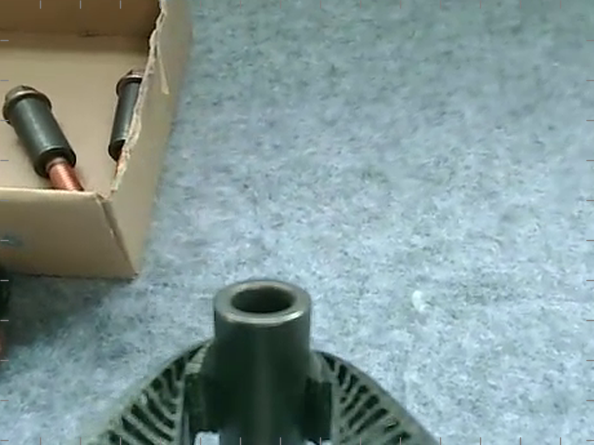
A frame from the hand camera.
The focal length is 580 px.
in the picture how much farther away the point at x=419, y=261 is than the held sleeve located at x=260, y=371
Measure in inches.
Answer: about 4.9 in
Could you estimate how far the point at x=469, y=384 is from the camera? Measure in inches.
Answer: about 7.9 in
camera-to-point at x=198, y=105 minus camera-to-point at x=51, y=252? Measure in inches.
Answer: about 2.8 in
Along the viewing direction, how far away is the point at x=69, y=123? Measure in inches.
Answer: about 10.8 in
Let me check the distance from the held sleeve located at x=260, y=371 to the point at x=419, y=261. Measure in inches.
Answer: about 5.4 in
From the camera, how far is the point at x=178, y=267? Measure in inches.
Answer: about 9.0 in
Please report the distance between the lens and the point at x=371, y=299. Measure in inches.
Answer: about 8.6 in
